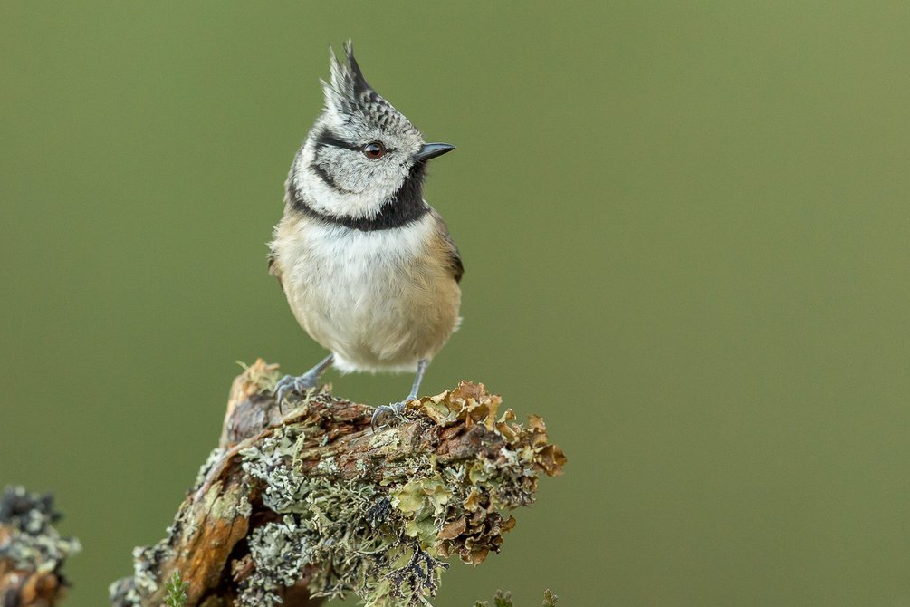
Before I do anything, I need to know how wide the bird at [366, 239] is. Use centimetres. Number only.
5.0
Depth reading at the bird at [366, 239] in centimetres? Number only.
47.6
